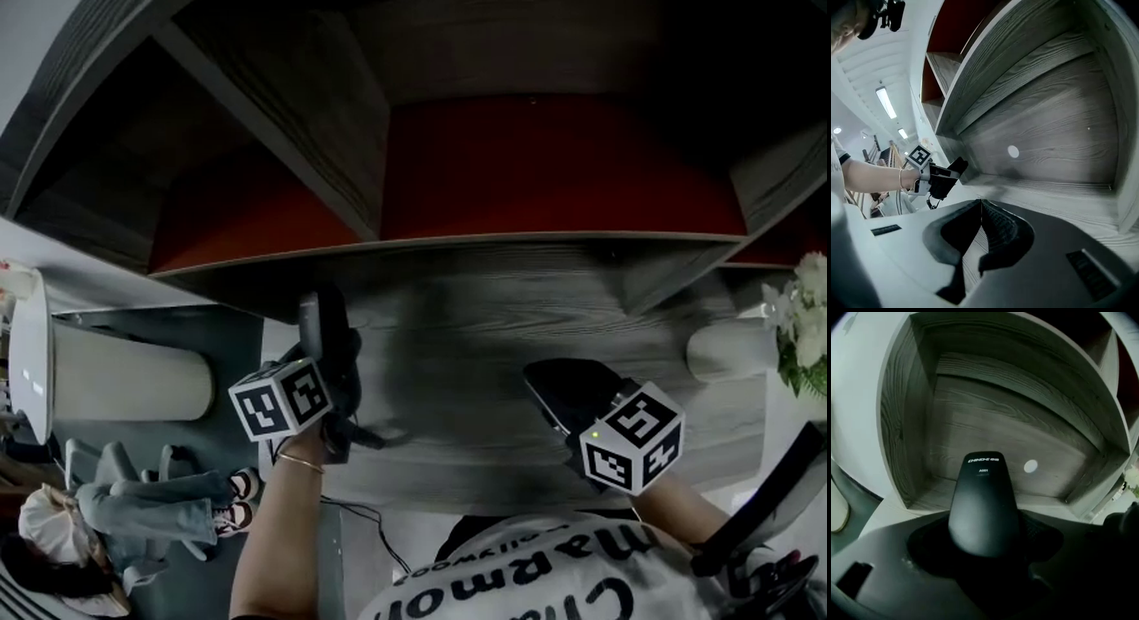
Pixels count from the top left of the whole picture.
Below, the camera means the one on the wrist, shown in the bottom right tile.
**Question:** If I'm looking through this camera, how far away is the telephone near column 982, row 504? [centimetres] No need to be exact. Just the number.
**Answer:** 9

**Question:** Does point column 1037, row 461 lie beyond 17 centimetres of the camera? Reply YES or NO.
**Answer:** YES

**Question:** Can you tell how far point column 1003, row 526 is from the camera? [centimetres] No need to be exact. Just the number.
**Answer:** 7

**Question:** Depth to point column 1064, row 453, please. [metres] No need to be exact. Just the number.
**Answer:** 0.24

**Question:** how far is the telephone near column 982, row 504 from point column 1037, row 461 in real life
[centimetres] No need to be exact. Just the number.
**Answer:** 24

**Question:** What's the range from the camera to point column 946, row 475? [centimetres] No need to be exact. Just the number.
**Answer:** 28

